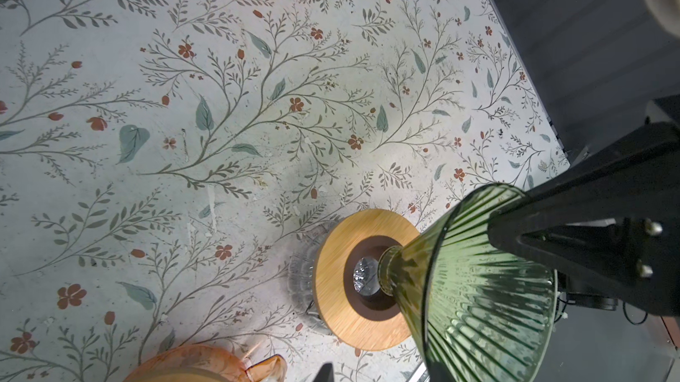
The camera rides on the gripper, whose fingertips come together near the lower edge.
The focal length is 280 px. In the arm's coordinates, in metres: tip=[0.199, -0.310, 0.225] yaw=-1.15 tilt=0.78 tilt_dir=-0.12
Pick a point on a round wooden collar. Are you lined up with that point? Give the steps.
Round wooden collar: pixel (340, 280)
Going straight down, the gripper lands at: (281, 310)
Error right in the image ≈ 0.023 m
Error up in the image ≈ 0.028 m
Image right, in the arm's axes = (cos(yaw), sin(yaw)) = (cos(-1.15), sin(-1.15)) = (0.408, -0.913)
Image up, in the arm's axes = (-sin(yaw), cos(yaw)) = (0.913, 0.408)
Move = error right · image right + error up · image up = 0.023 · (0.408, -0.913) + 0.028 · (0.913, 0.408) = (0.035, -0.010) m
Goal = tip + move = (0.199, -0.310) + (0.035, -0.010) = (0.234, -0.320) m
Length of the move = √(0.035² + (-0.010)²) = 0.036 m
Lined up (within 0.02 m)? 0.036 ≥ 0.02, so no
